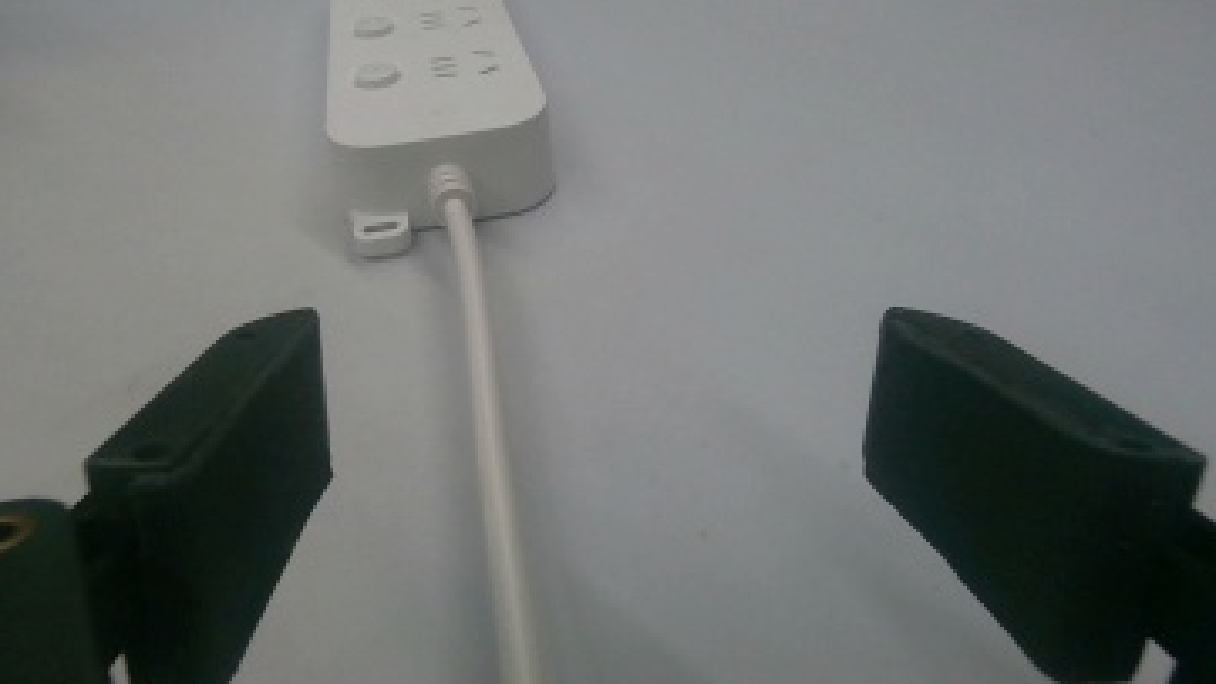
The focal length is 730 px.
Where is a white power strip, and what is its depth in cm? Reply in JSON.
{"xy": [436, 102], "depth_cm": 22.1}
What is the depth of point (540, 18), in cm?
34.5
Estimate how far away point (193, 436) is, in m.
0.068
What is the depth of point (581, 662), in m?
0.129
